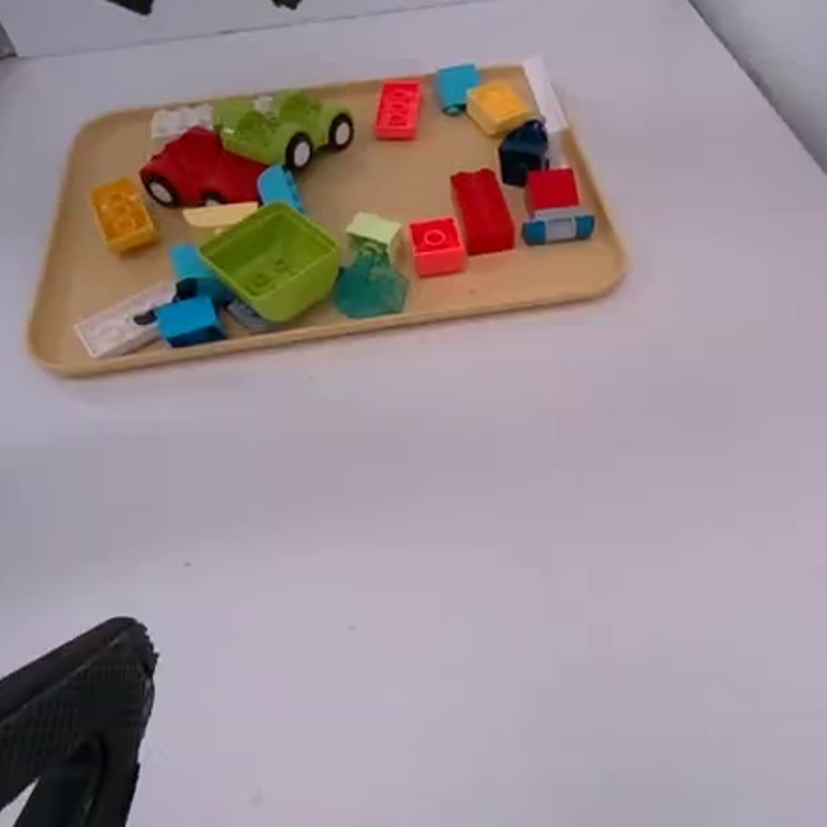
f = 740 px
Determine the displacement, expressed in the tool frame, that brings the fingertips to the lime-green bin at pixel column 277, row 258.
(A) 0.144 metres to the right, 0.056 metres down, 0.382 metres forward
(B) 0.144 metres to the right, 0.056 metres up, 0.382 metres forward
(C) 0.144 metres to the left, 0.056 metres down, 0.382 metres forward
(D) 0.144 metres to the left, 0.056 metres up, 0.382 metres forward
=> (C) 0.144 metres to the left, 0.056 metres down, 0.382 metres forward
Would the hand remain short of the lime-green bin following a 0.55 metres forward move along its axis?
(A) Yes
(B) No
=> (B) No
